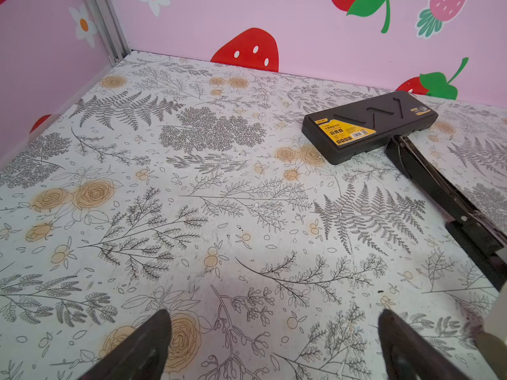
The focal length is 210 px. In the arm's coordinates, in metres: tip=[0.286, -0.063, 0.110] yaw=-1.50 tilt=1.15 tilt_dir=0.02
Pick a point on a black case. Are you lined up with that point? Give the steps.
Black case: at (385, 114)
Spot straight below the gripper: (260, 350)
Gap right in the image ~ 0.200 m
Gap up in the image ~ 0.313 m
Image right, in the arm's axes = (cos(yaw), sin(yaw)) = (cos(-1.50), sin(-1.50)) = (0.071, -0.997)
Image up, in the arm's axes = (-sin(yaw), cos(yaw)) = (0.997, 0.071)
Move = gap right * image right + gap up * image up = 0.200 * (0.071, -0.997) + 0.313 * (0.997, 0.071) = (0.326, -0.177) m
Goal = tip + move = (0.286, -0.063) + (0.326, -0.177) = (0.612, -0.240) m
Length of the move = sqrt(0.326**2 + (-0.177)**2) = 0.371 m
Lined up (within 0.02 m)? 0.371 >= 0.02, so no
